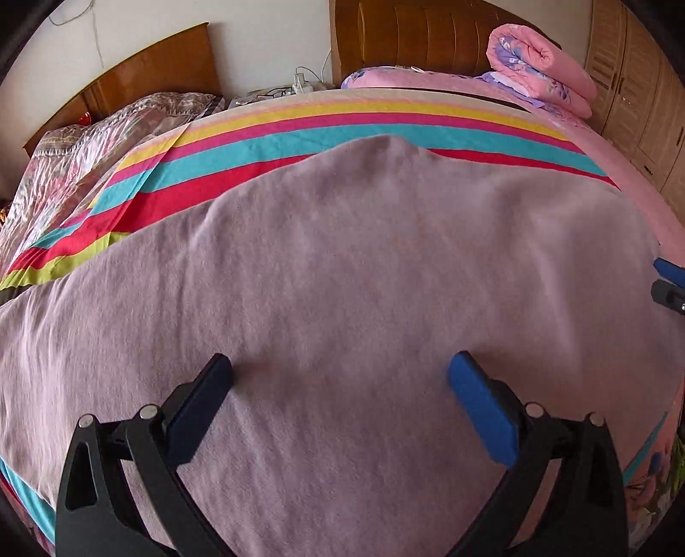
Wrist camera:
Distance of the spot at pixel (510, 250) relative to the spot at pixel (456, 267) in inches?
Approximately 1.7 in.
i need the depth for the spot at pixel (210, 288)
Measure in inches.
It's roughly 5.0 in from the lens.
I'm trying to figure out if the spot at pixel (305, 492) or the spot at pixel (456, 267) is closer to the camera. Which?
The spot at pixel (305, 492), by the look of it.
